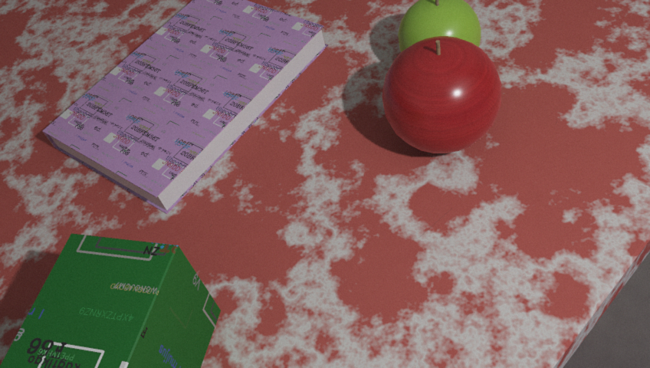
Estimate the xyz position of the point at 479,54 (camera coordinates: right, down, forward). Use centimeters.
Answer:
(9.8, -8.2, 42.0)

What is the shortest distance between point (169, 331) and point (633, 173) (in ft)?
0.986

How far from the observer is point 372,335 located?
386 mm

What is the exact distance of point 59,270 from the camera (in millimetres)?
358

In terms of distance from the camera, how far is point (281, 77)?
52.1 cm

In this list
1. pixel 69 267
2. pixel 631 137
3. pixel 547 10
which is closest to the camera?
pixel 69 267

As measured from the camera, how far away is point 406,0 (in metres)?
0.571

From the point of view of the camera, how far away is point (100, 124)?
512 mm

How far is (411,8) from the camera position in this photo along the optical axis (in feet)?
1.582

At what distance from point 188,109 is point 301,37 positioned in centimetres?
10.9

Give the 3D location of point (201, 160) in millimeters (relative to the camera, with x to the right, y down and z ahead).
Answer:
(-90, -17, 482)

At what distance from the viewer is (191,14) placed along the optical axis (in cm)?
58.0

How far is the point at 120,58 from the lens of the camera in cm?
59.4

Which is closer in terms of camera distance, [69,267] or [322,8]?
[69,267]

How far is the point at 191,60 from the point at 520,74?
0.854 feet

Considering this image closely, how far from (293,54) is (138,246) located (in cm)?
22.6

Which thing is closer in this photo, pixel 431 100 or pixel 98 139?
pixel 431 100

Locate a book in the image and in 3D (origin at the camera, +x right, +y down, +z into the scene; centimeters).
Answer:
[186, 96], at (-10.8, -6.8, 51.4)
